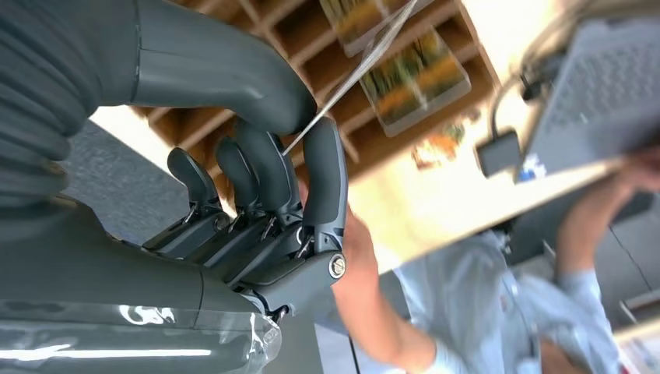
- the surface at <356, 172> z distance from camera: 240 millimeters
